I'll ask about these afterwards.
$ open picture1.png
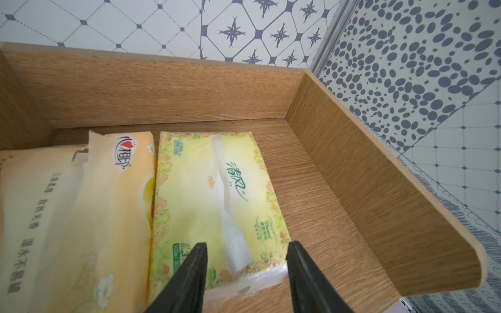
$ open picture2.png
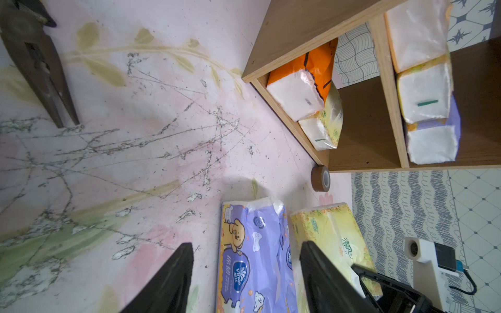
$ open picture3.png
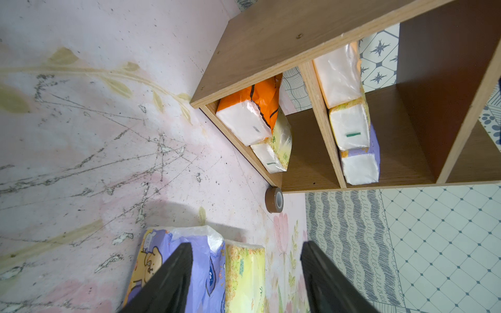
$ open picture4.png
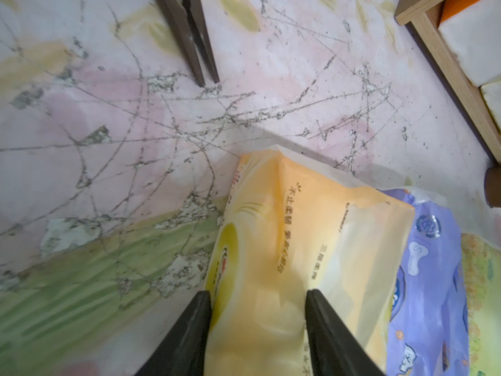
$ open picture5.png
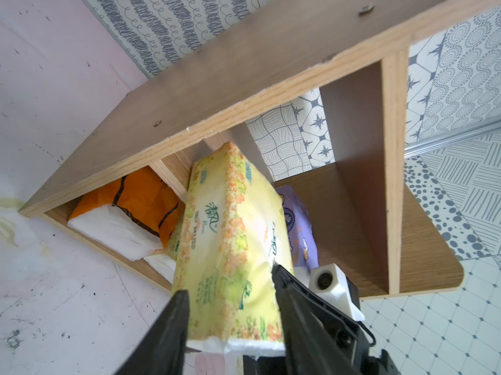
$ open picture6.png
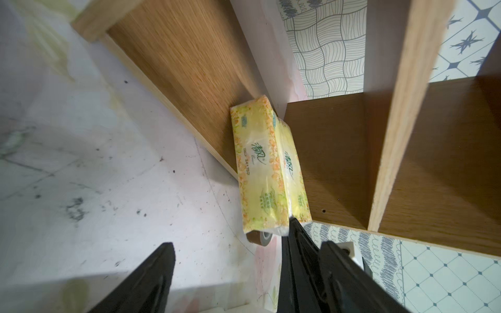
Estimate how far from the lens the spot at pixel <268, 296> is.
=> 35.3 cm
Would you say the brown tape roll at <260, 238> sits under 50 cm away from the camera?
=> yep
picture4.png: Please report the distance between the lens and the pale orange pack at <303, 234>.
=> 8.8 cm
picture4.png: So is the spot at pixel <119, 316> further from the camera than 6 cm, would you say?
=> yep
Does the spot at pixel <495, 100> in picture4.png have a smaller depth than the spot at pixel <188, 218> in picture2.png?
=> nope
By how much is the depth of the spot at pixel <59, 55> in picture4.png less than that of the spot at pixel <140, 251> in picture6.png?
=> 5.1 cm
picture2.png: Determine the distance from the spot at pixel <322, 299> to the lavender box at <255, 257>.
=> 12.9 cm
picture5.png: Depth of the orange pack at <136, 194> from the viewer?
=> 21.6 cm
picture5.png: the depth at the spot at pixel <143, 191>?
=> 22.2 cm
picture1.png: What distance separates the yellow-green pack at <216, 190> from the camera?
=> 12.8 cm
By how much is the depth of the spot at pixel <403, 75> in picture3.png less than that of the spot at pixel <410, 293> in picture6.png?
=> 6.6 cm
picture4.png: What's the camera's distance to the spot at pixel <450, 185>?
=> 24.6 cm
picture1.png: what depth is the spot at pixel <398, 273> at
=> 16.8 cm
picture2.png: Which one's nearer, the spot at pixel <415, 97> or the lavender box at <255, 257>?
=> the lavender box at <255, 257>
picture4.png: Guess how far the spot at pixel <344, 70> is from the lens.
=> 16.6 cm
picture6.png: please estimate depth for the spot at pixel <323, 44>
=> 49.0 cm
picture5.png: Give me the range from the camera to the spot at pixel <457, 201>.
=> 64.6 cm
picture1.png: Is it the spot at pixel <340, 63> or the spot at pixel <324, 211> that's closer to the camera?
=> the spot at pixel <324, 211>
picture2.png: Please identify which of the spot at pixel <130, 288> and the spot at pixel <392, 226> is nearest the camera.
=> the spot at pixel <130, 288>
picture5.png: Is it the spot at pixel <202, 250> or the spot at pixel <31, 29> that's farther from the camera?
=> the spot at pixel <31, 29>
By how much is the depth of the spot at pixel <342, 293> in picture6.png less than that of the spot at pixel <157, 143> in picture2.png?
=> 9.3 cm
